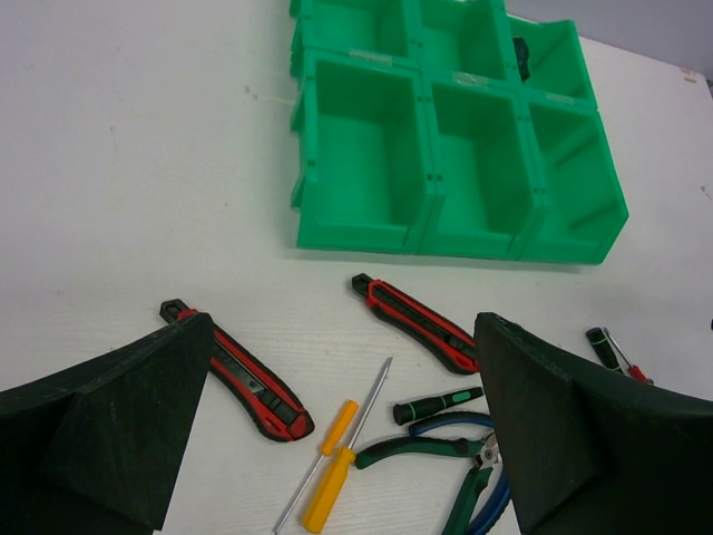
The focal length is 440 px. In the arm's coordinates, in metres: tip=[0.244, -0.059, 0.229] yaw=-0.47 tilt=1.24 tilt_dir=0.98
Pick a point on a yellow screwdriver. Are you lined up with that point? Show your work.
Yellow screwdriver: pixel (329, 484)
Where the gripper would land if lowered vertically: (265, 381)
Offset right in the image ~ 0.057 m
Offset up in the image ~ -0.079 m
Image right, in the arm's axes = (cos(yaw), sin(yaw)) = (cos(-0.47), sin(-0.47)) = (0.892, -0.453)
Image up, in the arm's axes = (-sin(yaw), cos(yaw)) = (0.453, 0.892)
Move = offset right * image right + offset up * image up = 0.057 * (0.892, -0.453) + (-0.079) * (0.453, 0.892) = (0.015, -0.096) m
New position = tip + move = (0.244, -0.059) + (0.015, -0.096) = (0.259, -0.155) m
Length of the move = sqrt(0.015**2 + (-0.096)**2) = 0.097 m
Lined up (within 0.02 m)? 0.097 >= 0.02, so no
